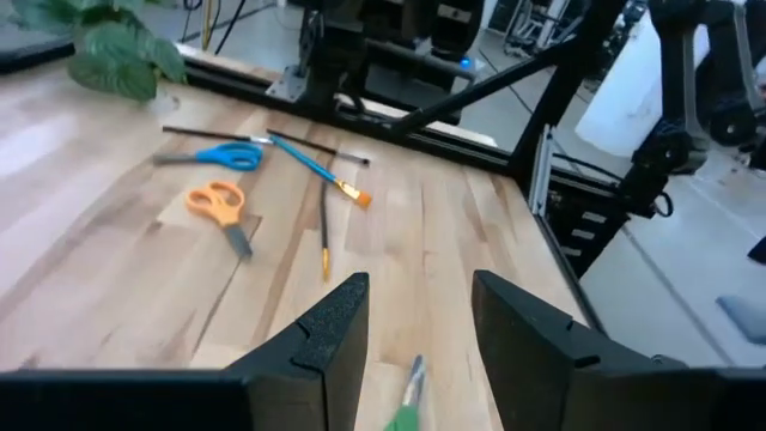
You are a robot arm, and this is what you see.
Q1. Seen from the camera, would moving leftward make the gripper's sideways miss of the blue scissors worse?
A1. no

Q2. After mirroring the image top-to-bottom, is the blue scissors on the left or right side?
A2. left

